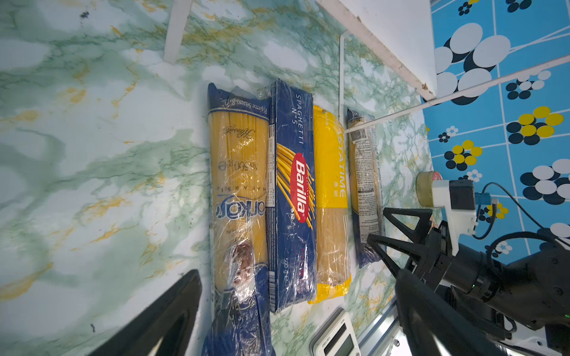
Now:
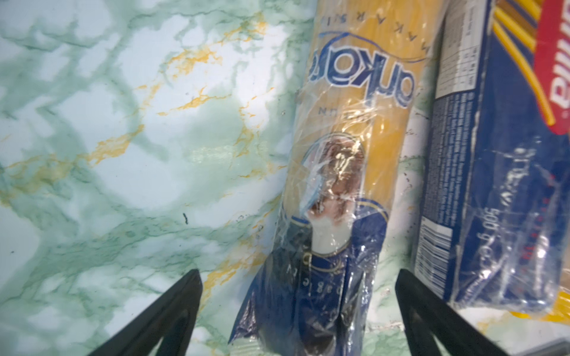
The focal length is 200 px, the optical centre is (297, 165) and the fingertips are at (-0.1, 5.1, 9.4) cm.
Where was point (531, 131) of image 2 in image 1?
[293, 223]
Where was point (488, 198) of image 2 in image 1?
[284, 254]
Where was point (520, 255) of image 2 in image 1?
[299, 275]
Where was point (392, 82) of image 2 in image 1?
[255, 209]
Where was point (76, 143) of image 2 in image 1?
out of view
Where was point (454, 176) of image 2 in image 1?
[272, 246]
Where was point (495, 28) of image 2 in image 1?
[278, 183]
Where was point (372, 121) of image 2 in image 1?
[251, 228]
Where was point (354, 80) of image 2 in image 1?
[240, 215]
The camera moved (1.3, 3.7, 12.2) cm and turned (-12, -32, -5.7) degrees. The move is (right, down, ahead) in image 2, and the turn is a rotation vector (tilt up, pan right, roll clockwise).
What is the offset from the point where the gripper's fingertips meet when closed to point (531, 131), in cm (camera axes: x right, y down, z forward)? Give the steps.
Same point in image 1: (293, 223)
Lens distortion: small
Corrected for the turn = (293, 223) rotated by (12, 32, 5.7) degrees = (409, 189)
Disparity in x = 409 - 531 = -122 px
Pixels from centre = 409 - 297 = 112 px
Depth = (focal length * move right - pixels from centre * move ahead) / disparity = (200 * 1.3 - 112 * 12.2) / (-122) = (260 - 1366.4) / (-122) = -1106.4 / (-122) = 9.1 cm
Right of the camera: about 10.7 cm
Down from the camera: about -1.4 cm
From the fingertips = (right, down, depth) - fingertips = (10.7, -1.4, 9.1) - (-0.1, 5.1, 9.4) = (10.8, -6.5, -0.3) cm
Would closing now pinch that exact spot? no
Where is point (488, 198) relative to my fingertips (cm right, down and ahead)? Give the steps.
Same point in image 1: (284, 254)
Lens distortion: small
Corrected for the turn = (284, 254) rotated by (12, 32, 5.7) degrees = (394, 218)
Disparity in x = 394 - 488 = -94 px
Pixels from centre = 394 - 297 = 97 px
Depth = (focal length * move right - pixels from centre * move ahead) / disparity = (200 * 1.3 - 97 * 12.2) / (-94) = (260 - 1183.4) / (-94) = -923.4 / (-94) = 9.8 cm
Right of the camera = (x - centre x) * depth / focal length = (488 - 297) * 9.8 / 200 = 9.4 cm
Down from the camera = (y - centre y) * depth / focal length = (198 - 165) * 9.8 / 200 = 1.6 cm
From the fingertips = (right, down, depth) - fingertips = (9.4, 1.6, 9.8) - (-0.1, 5.1, 9.4) = (9.5, -3.5, 0.4) cm
Would closing now pinch that exact spot? no
